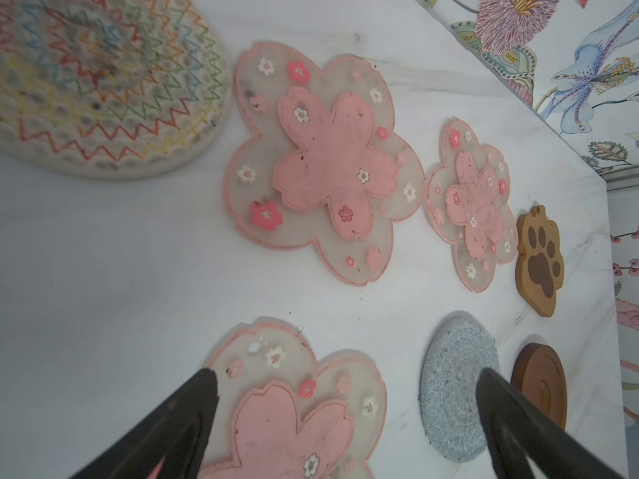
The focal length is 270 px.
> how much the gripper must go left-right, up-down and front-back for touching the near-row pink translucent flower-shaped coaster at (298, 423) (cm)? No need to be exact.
left by 3, then down by 7, then forward by 3
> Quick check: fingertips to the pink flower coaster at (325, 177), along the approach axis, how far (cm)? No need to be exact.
11
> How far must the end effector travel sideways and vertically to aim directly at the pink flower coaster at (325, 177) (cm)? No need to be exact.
left by 1, then up by 4
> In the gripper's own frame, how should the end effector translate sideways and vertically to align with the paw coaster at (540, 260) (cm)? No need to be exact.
right by 24, then down by 9
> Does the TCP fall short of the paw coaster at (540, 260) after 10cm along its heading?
yes
